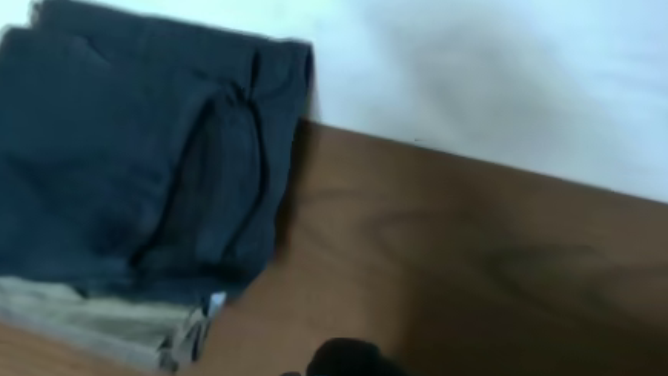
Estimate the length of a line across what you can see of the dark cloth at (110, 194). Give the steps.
True size ≈ 23.0 cm
Edges: (91, 292), (145, 16)
Apparent size = sqrt((145 - 91)^2 + (292 - 16)^2) = 281 px
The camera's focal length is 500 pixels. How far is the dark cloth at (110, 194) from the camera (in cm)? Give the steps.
Depth = focal length * true size / apparent size = 500 * 23.0 / 281 = 40.9 cm
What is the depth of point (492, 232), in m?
0.455
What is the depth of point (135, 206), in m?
0.392
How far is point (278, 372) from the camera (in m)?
0.415
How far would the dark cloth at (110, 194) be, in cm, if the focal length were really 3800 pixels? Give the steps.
Depth = focal length * true size / apparent size = 3800 * 23.0 / 281 = 311.0 cm
